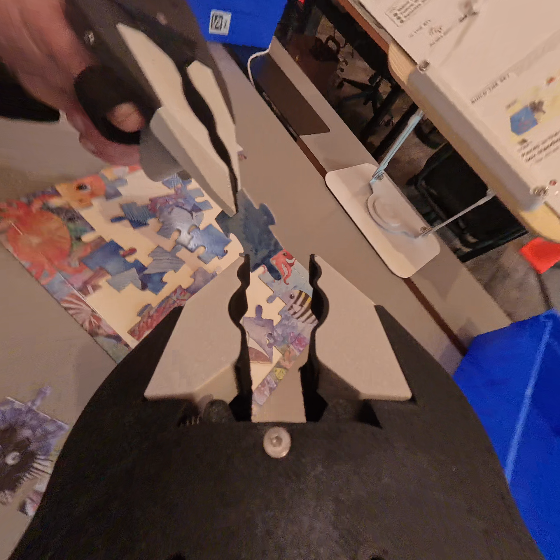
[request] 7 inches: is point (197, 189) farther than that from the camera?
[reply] Yep.
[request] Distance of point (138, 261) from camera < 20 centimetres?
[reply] Nope.
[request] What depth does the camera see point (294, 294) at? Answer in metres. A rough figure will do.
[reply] 0.29 metres.
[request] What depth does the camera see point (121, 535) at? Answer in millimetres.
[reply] 38 millimetres.
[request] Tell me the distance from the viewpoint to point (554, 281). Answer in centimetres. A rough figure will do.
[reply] 240 centimetres.
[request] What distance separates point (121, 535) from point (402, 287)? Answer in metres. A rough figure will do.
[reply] 0.40 metres.
